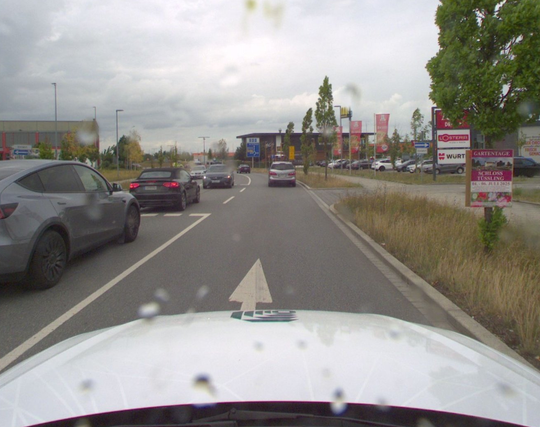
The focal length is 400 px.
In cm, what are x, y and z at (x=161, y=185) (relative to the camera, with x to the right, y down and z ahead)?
(-340, -87, 1226)

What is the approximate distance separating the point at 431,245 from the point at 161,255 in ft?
14.1

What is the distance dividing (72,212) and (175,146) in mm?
61712

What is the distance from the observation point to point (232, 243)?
7596 mm

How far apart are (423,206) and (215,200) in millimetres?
8324

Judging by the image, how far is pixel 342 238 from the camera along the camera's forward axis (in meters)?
8.24

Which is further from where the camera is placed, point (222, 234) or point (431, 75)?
point (222, 234)

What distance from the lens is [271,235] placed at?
8.53 m

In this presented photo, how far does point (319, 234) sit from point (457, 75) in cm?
415

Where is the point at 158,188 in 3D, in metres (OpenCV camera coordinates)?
(-3.51, -0.78, 12.32)

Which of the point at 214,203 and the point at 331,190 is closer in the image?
the point at 214,203

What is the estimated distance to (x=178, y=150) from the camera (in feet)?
214

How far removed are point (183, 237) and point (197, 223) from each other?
191 centimetres

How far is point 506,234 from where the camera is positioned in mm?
7408

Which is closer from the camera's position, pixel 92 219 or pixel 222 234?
pixel 92 219

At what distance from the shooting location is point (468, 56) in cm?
543

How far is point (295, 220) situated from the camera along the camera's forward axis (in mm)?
10767

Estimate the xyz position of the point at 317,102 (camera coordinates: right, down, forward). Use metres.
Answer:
(3.19, -7.45, 26.42)

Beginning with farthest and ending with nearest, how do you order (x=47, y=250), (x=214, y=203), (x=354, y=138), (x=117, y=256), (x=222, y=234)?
(x=354, y=138) → (x=214, y=203) → (x=222, y=234) → (x=117, y=256) → (x=47, y=250)

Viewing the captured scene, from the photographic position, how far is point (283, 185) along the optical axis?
2686cm

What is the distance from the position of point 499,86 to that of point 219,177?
18.9 meters

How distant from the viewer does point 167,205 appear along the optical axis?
1248 cm

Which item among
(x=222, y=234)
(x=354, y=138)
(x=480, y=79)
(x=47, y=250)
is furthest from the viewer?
(x=354, y=138)
